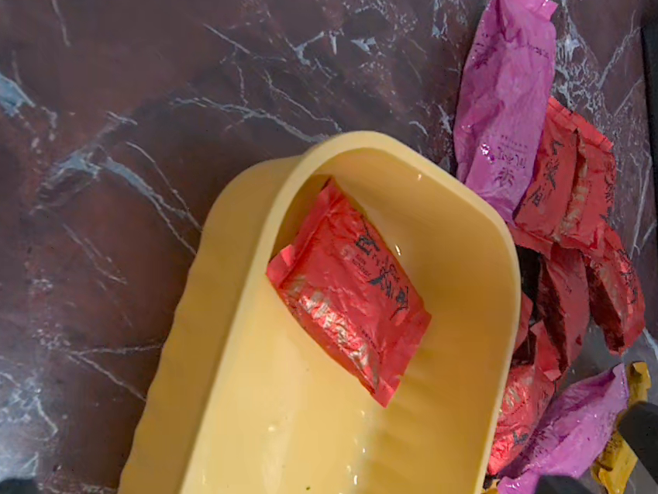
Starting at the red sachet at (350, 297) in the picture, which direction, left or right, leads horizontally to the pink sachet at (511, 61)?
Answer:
right
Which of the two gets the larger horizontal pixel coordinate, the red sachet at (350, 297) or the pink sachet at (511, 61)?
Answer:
the pink sachet
